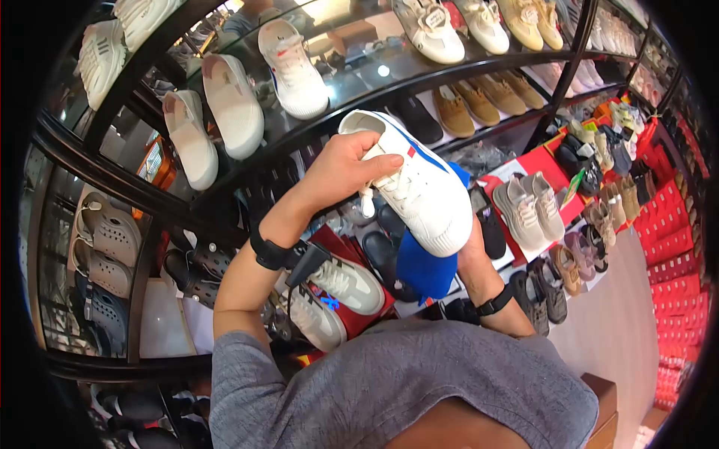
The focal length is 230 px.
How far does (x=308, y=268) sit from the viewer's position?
0.292 metres

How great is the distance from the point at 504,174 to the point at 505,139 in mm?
462

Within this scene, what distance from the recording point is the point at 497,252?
2.007 feet

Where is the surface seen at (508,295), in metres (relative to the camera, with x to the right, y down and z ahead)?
(0.219, 0.102, 0.303)

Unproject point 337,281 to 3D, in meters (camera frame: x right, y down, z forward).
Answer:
(-0.073, 0.118, 0.517)

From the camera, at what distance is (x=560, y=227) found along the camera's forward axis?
1.749 ft

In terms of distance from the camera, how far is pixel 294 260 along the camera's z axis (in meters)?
0.286

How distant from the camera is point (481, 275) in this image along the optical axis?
302 mm

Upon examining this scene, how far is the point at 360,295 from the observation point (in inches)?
20.02

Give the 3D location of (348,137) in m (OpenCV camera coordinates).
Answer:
(-0.023, -0.101, 0.236)

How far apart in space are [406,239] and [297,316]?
13.51 inches

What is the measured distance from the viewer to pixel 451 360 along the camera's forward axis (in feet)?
0.703

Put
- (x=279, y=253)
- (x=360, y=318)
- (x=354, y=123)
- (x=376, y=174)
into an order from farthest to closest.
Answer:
(x=360, y=318) > (x=354, y=123) > (x=279, y=253) > (x=376, y=174)

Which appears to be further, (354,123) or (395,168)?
(354,123)

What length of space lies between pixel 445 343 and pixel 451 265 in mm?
111

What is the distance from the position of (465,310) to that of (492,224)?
35.9cm

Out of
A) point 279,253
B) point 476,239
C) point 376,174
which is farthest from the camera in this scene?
point 476,239

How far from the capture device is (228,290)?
0.255 m

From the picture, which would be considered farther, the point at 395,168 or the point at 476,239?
the point at 476,239

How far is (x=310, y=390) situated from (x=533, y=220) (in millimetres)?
681

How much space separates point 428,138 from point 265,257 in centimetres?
55.1

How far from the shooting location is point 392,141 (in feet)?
0.840
